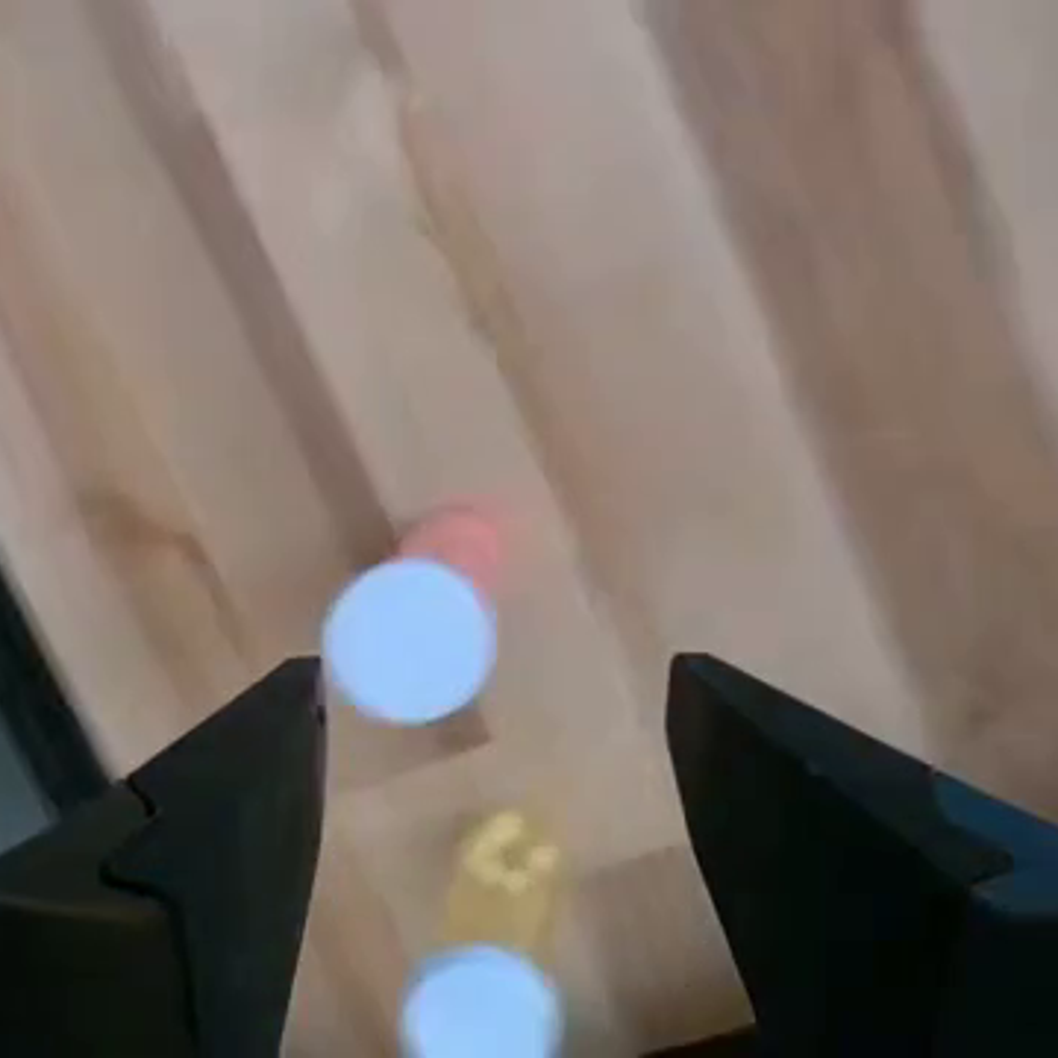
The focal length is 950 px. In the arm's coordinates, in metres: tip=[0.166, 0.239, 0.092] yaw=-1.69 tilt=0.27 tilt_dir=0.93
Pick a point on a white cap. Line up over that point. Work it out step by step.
White cap: at (412, 618)
Where the gripper would land: (581, 516)
Gap right in the image ≈ -0.022 m
Gap up in the image ≈ -0.006 m
Image right, in the arm's axes = (cos(yaw), sin(yaw)) = (cos(-1.69), sin(-1.69)) = (-0.119, -0.993)
Image up, in the arm's axes = (-sin(yaw), cos(yaw)) = (0.993, -0.119)
Move = gap right × image right + gap up × image up = -0.022 × (-0.119, -0.993) + (-0.006) × (0.993, -0.119) = (-0.003, 0.023) m
Target = tip + move = (0.166, 0.239) + (-0.003, 0.023) = (0.163, 0.262) m
Length of the move = √((-0.003)² + 0.023²) = 0.023 m
Lined up to begin with (within 0.02 m)? 0.023 ≥ 0.02, so no
